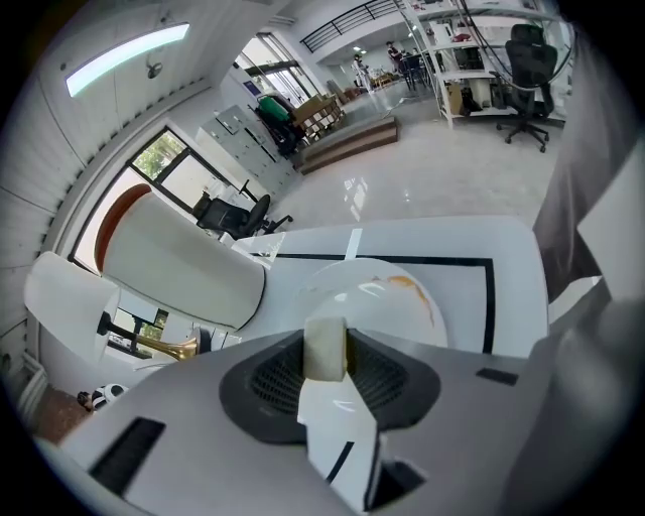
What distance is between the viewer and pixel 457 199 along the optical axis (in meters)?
0.943

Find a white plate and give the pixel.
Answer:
(388,292)

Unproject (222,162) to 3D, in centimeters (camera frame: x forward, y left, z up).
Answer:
(217.2, 188.3, 169.9)

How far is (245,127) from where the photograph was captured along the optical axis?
6.793ft

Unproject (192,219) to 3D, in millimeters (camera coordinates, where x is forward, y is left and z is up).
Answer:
(2119, 2336, 656)

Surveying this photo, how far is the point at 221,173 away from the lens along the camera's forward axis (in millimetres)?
2441

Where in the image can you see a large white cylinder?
(180, 267)

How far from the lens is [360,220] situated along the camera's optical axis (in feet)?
4.618

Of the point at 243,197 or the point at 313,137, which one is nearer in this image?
the point at 243,197

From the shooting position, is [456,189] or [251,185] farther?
[251,185]

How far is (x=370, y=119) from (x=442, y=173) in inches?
70.70

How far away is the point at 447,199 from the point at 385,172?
31.12 inches

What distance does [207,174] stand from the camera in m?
2.235

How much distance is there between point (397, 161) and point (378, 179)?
0.358m

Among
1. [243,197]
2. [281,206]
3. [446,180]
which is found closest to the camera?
[446,180]

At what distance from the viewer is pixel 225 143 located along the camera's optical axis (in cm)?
189.1

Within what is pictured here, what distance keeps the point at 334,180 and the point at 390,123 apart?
4.137 ft

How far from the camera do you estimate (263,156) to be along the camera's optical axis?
2481 millimetres

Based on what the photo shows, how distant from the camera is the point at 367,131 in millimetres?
1941
